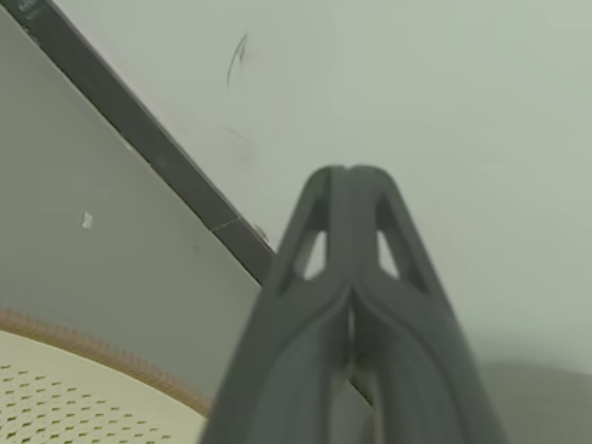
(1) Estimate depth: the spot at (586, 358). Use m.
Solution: Around 0.774 m
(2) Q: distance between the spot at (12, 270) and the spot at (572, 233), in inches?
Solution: Around 19.4 in
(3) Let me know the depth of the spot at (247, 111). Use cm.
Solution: Around 66.8 cm
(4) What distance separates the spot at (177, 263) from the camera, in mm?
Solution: Around 728 mm
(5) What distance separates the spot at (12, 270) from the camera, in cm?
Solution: Around 58.1 cm
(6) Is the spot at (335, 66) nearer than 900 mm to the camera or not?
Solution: Yes
